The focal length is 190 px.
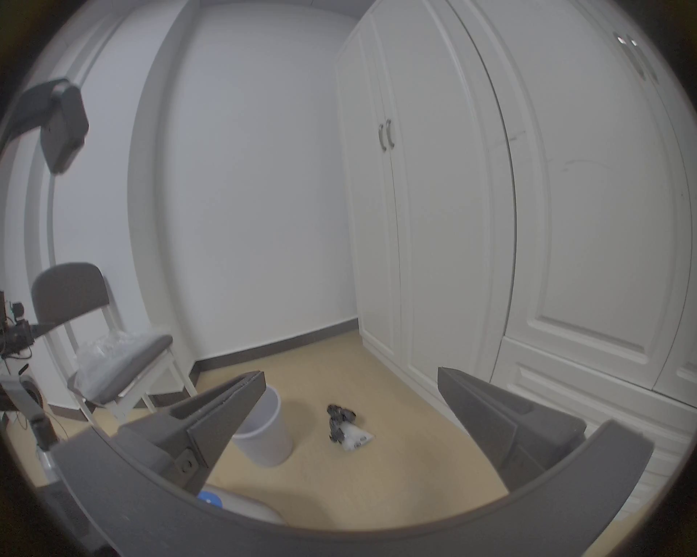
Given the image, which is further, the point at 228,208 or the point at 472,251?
the point at 228,208

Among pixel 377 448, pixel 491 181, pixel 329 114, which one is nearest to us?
pixel 491 181

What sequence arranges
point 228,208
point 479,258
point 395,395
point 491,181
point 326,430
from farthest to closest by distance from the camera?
point 228,208 → point 395,395 → point 326,430 → point 479,258 → point 491,181

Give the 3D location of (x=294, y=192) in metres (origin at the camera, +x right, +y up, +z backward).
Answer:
(-0.320, 0.518, -1.026)

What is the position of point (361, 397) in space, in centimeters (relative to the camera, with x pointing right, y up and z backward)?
(5.8, -53.5, -76.7)

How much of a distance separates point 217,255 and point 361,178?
2.795 ft

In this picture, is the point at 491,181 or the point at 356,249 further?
the point at 356,249

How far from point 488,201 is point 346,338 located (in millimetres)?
1144

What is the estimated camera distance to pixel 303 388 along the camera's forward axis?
838mm

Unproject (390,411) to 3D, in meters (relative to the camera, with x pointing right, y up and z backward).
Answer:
(0.170, -0.547, -0.669)

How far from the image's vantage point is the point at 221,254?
0.910 metres

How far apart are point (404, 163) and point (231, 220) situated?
2.970ft

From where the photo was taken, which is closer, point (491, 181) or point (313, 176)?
point (491, 181)

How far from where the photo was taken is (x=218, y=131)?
2.458ft

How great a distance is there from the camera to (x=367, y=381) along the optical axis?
2.836 feet

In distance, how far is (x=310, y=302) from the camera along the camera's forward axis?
1.190 m

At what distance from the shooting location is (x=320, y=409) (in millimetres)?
710

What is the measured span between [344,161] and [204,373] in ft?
4.909

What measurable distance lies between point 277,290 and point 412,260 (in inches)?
31.80

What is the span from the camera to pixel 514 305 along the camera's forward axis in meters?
0.334

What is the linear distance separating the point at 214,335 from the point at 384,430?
103.6cm

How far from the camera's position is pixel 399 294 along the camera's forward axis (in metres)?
0.725

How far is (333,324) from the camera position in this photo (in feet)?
4.217
